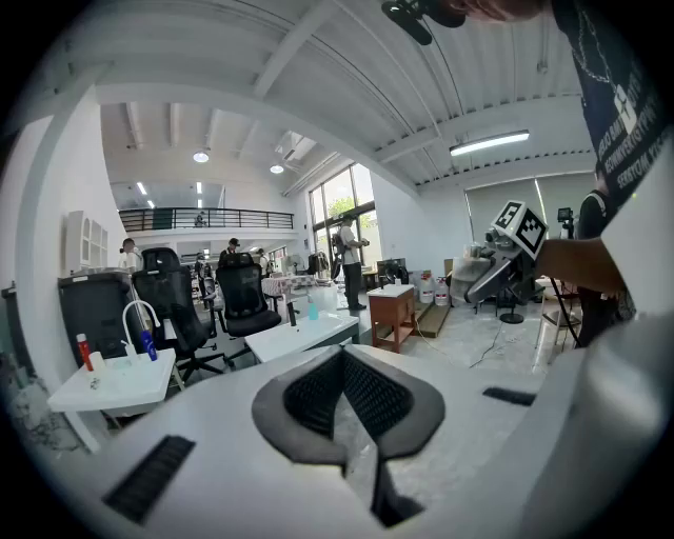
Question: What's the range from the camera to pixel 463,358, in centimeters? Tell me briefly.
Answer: The camera sees pixel 463,358 at a depth of 141.1 centimeters.

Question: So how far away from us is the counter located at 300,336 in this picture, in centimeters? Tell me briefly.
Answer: The camera is separated from the counter located at 300,336 by 96.9 centimeters.

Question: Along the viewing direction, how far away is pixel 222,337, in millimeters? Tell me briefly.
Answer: The distance from the camera to pixel 222,337 is 1883 millimeters.

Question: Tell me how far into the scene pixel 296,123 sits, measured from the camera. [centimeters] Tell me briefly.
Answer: The distance from the camera to pixel 296,123 is 128.1 centimeters.

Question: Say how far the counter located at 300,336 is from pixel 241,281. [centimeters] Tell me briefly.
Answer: The vector from the counter located at 300,336 to pixel 241,281 has a length of 112.6 centimeters.

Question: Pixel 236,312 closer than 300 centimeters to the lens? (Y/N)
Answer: Y.

